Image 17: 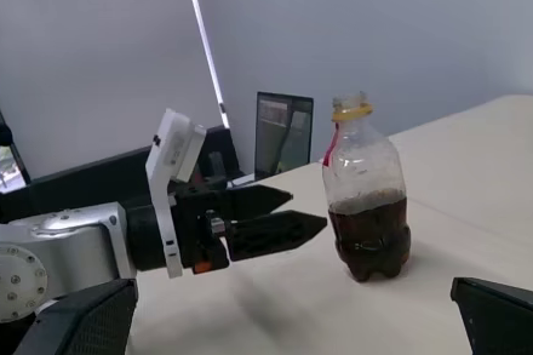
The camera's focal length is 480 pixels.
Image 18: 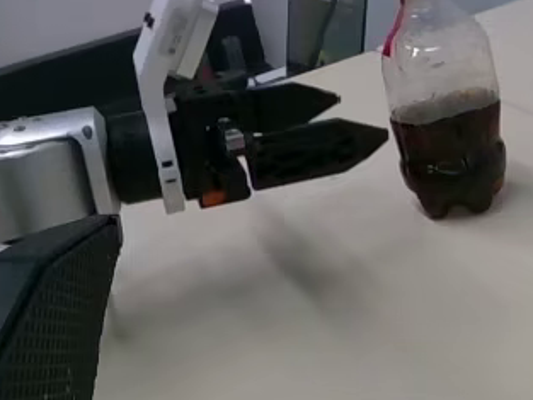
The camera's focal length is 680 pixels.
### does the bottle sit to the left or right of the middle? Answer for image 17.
right

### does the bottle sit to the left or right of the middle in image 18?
right

